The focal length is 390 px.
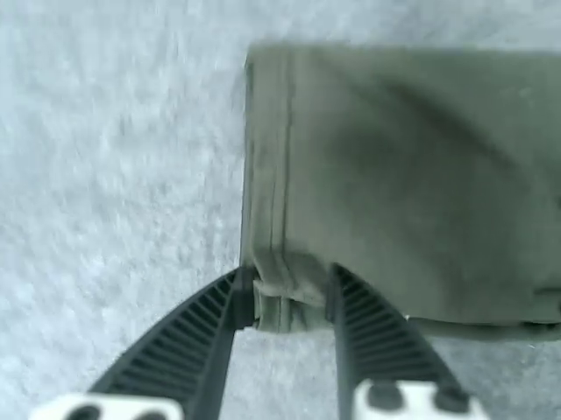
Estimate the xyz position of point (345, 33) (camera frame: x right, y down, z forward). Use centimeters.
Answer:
(3.7, -9.9, 22.1)

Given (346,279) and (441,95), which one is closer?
(346,279)

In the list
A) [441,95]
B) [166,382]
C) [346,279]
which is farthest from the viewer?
[441,95]

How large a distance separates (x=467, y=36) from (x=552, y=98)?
0.057 meters

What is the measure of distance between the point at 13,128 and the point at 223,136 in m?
0.124

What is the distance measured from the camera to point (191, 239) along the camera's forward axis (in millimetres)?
228

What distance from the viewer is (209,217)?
22.7cm

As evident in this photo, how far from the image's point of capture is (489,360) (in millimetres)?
223

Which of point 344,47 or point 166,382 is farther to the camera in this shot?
point 344,47

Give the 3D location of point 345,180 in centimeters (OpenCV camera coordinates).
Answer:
(3.7, -1.7, 22.0)

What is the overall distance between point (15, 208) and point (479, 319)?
0.273 metres

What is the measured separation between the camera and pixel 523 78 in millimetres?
216

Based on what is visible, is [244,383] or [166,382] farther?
[244,383]

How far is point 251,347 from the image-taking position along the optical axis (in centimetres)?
22.9

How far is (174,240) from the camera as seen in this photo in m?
0.229

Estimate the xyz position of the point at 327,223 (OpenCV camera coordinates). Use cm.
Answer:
(2.7, 0.7, 22.1)

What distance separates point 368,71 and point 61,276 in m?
0.212

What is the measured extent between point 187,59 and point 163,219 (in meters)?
0.092

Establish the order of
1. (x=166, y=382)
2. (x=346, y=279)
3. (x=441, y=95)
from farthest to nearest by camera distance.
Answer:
(x=441, y=95) → (x=346, y=279) → (x=166, y=382)

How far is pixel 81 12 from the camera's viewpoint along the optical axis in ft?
0.755

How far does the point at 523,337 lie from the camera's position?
21.9cm

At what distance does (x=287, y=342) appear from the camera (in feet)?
0.749

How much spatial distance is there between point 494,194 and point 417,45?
0.304 ft
